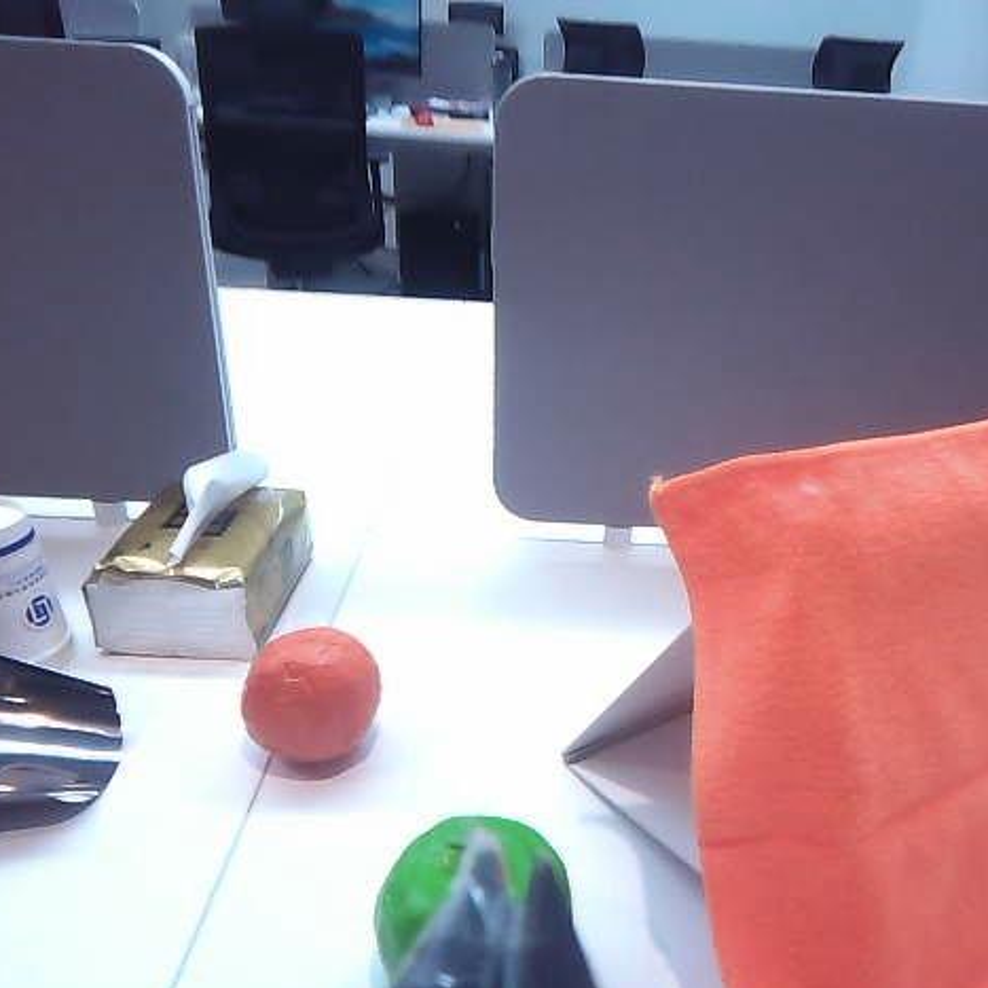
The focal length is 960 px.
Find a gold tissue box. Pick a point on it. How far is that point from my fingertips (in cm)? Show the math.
Where the fingertips would meet: pixel (510, 895), depth ≈ 9.5 cm
Gold tissue box: pixel (212, 604), depth ≈ 59.4 cm
Forward = object depth - fingertip depth = 59.4 - 9.5 = 49.9 cm
Right of the fingertips ≈ -23.2 cm
Down from the fingertips ≈ 2.0 cm
Distance = √(forward² + right² + down²) = √(49.9² + (-23.2)² + 2.0²) = 55.1 cm
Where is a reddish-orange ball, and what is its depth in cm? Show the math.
Pixel: (312, 692)
Opposite edges: (280, 756), (341, 633)
Size in pixels = √((341 - 280)² + (756 - 633)²) = 137 px
Real size ≈ 7.0 cm
Distance from the camera = focal length · real size / size in pixels = 960 · 7.0 / 137 = 49.1 cm
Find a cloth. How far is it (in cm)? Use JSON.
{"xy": [940, 834], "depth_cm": 39.4}
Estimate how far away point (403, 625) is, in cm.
65.9
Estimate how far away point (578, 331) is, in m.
0.687
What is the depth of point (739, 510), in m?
0.354
